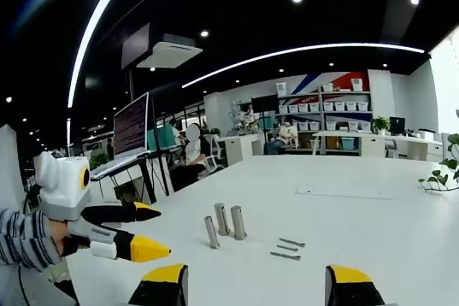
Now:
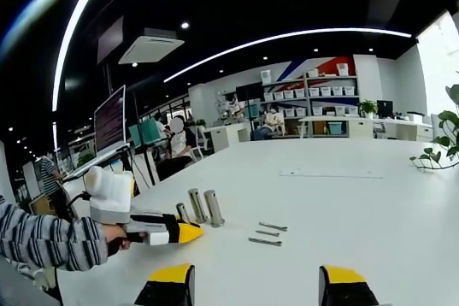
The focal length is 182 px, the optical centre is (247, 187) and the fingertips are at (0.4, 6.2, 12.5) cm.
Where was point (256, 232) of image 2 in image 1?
[277, 247]
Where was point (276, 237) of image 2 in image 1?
[295, 252]
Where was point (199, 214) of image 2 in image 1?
[223, 226]
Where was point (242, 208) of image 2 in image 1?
[262, 223]
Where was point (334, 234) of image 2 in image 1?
[346, 251]
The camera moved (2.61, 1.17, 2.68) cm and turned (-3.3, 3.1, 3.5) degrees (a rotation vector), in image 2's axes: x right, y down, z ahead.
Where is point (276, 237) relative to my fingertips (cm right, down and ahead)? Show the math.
In image 1: (295, 252)
Lens distortion: too large to triangulate
Estimated depth ≈ 26.4 cm
Right of the camera ≈ 4.4 cm
Down from the camera ≈ 7.5 cm
Offset = (right, down, depth) − fingertips = (4.4, 7.5, 26.4) − (0.4, 6.2, 12.5) = (4.0, 1.3, 13.9) cm
Between the fingers? no
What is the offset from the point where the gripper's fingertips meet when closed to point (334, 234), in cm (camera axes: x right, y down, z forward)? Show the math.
In image 1: (346, 251)
Lens distortion: too large to triangulate
Estimated depth ≈ 24.2 cm
Right of the camera ≈ 13.0 cm
Down from the camera ≈ 7.0 cm
Offset = (right, down, depth) − fingertips = (13.0, 7.0, 24.2) − (0.4, 6.2, 12.5) = (12.6, 0.8, 11.7) cm
Between the fingers? no
